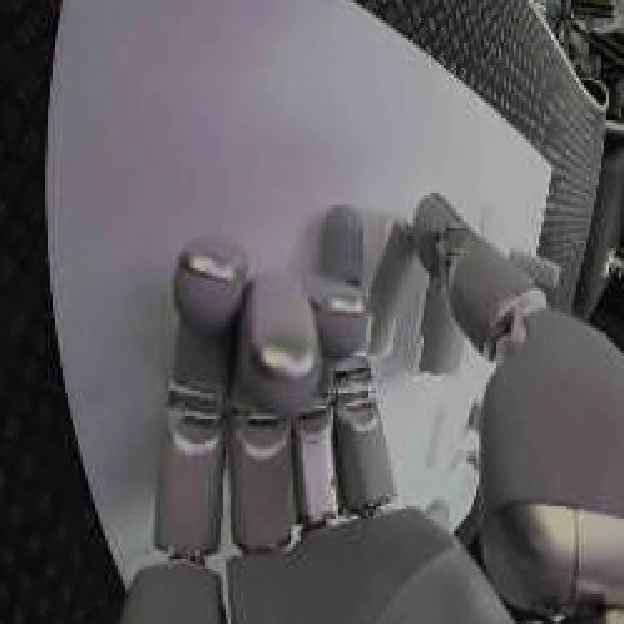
Calculate the distance from the spot at (x=149, y=379) to the spot at (x=131, y=304). Report lengths in m. A rough figure will do. Just the number.
0.02
Estimate depth: the spot at (x=565, y=98). Report lengths in m. A rough figure will do. Just the number.
0.28
How far is the spot at (x=409, y=359) from me, looking through this camera? Report lengths in m. A rough figure will do. Just the number.
0.20
Less than 0.2 m from the camera: is that where the spot at (x=149, y=379) is?
Yes.
From where this photo was taken, how far away is the spot at (x=131, y=304)? Report lengths in m. A rough figure will do. Just the number.
0.10
